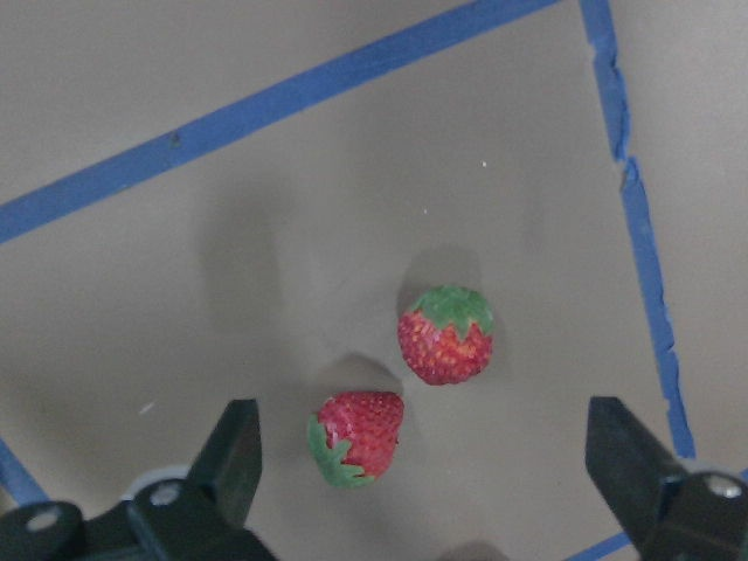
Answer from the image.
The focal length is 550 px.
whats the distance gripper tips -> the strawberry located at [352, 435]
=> 3 centimetres
